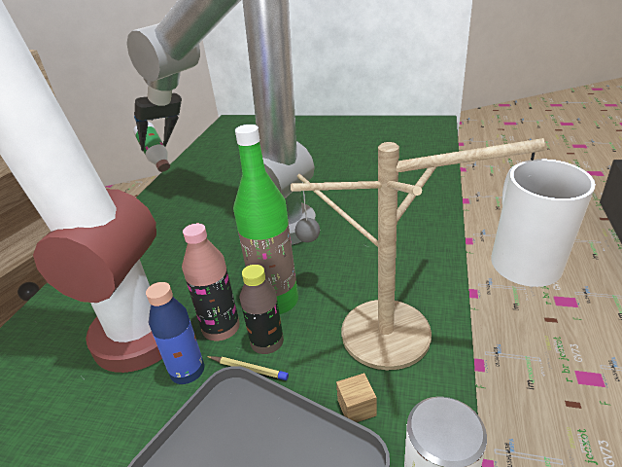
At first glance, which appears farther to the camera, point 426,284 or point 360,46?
point 360,46

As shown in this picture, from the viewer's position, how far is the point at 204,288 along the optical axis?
0.638m

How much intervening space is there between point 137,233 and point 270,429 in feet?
1.011

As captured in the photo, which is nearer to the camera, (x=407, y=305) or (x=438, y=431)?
(x=438, y=431)

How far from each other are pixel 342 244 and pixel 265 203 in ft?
0.932

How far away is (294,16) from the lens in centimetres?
129.8

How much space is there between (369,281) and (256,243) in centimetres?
23.1

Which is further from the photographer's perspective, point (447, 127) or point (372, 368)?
point (447, 127)

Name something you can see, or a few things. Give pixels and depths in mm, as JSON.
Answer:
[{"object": "bottle", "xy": [260, 311], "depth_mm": 621}, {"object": "ball", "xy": [307, 230], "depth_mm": 706}]

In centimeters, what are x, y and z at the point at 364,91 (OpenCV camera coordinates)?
(16.3, -42.8, 137.7)

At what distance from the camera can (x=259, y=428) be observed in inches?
22.38

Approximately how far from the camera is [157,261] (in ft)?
2.889

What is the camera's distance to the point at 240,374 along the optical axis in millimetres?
631

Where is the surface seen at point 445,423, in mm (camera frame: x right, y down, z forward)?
(130, 183, 439)

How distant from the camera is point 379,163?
0.514 metres

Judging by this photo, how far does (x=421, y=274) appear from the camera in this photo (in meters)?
0.784

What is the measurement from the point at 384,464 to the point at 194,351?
0.929 ft

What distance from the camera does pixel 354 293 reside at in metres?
0.760
